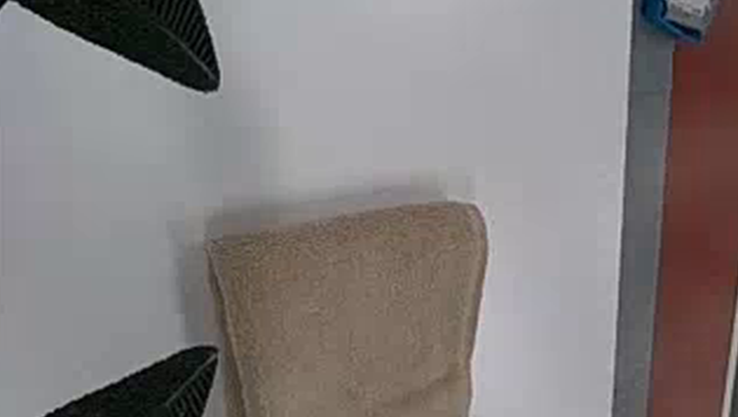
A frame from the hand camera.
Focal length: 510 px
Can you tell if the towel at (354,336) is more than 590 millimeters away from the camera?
no

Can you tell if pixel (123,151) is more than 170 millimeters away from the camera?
yes

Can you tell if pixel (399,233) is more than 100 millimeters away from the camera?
yes

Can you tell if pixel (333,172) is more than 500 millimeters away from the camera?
no

